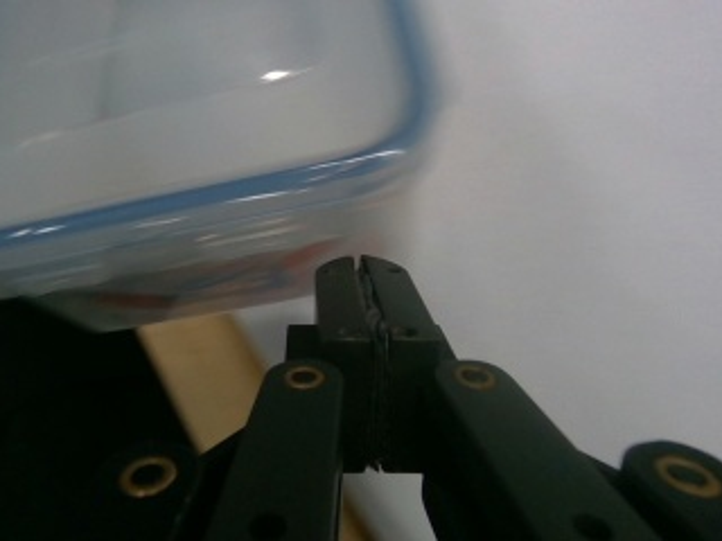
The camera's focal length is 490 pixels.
Q: Which of pixel column 585, row 242 and pixel column 429, row 445 is the camera farther from?
A: pixel column 585, row 242
Q: Depth to pixel column 454, row 499, please. Measure in centimetres.
A: 6.3 cm
Q: pixel column 251, row 305 vs pixel column 260, row 454, which is further away
A: pixel column 251, row 305
Q: Check whether pixel column 556, row 497 lies at a greater depth than pixel column 711, row 346.
A: no
